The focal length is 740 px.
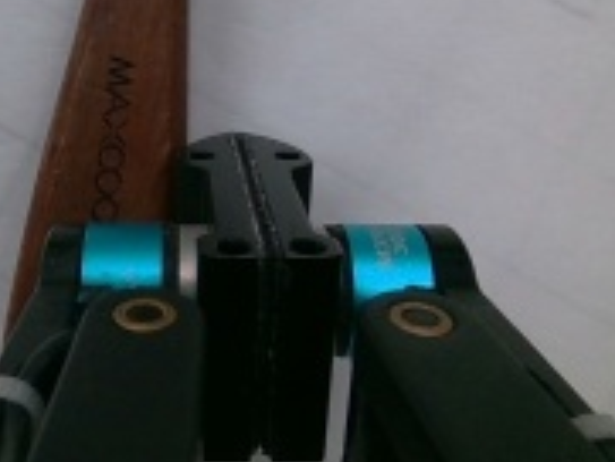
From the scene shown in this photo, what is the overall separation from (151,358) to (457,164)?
0.07 m

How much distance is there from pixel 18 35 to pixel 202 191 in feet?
0.14

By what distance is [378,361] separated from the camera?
0.07 m

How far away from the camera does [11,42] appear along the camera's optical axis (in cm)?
10.5

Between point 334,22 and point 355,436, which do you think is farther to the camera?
point 334,22

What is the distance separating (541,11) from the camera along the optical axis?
0.387 feet

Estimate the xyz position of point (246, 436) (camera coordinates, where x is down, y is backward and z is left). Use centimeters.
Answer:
(2.2, -8.0, 0.7)

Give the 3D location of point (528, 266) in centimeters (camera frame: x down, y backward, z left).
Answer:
(0.5, -12.1, -3.2)

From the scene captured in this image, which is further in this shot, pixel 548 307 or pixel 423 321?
pixel 548 307

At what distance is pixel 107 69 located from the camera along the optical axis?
88mm

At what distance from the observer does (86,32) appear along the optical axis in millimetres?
88

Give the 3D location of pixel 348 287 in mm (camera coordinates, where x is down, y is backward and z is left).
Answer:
(6, -79, -4)

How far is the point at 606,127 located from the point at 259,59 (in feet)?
0.18

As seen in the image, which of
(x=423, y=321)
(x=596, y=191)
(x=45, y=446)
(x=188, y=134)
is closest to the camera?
(x=45, y=446)

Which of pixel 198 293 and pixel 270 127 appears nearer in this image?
pixel 198 293

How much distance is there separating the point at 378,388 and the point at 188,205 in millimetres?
34

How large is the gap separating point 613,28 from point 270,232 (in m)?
0.07

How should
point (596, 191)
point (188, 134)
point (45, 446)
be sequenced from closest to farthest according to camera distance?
point (45, 446) < point (188, 134) < point (596, 191)

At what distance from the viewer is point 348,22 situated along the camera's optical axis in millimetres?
113

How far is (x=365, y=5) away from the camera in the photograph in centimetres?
11.4

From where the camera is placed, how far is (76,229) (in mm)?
79

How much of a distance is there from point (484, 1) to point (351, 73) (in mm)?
23

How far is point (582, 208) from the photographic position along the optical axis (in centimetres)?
12.1
